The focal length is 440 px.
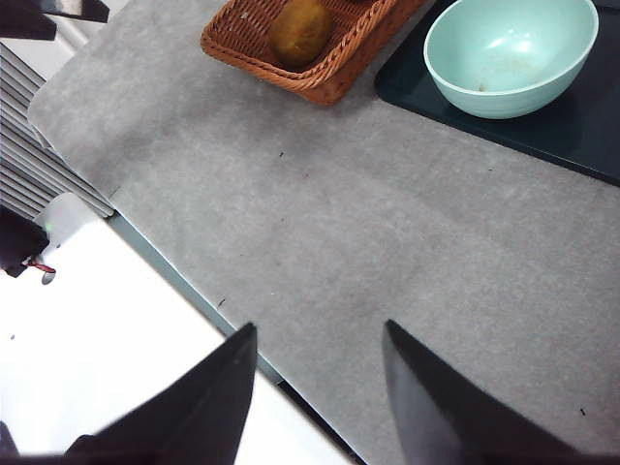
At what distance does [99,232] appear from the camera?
1.581 ft

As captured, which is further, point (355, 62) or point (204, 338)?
point (355, 62)

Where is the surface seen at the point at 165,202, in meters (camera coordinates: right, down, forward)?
(-0.163, -0.030, 0.466)

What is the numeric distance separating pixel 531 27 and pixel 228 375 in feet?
1.29

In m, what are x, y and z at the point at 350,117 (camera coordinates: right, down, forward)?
(0.032, -0.111, 0.426)

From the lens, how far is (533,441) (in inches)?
2.68

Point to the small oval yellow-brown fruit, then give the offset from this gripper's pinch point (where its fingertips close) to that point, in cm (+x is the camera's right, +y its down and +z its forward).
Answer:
(300, 31), offset (-1.8, -22.8, 31.2)

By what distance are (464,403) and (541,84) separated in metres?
0.28

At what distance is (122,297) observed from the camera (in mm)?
426

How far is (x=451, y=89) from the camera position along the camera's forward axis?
0.33 m

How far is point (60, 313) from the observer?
0.45 meters

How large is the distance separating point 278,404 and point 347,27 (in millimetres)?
387

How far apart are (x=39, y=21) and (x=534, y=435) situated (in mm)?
386

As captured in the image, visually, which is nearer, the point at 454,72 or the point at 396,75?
the point at 454,72

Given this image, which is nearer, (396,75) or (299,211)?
(299,211)

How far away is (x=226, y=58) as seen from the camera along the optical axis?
1.447 ft

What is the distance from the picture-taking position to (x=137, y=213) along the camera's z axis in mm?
474

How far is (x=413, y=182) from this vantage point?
0.37 metres
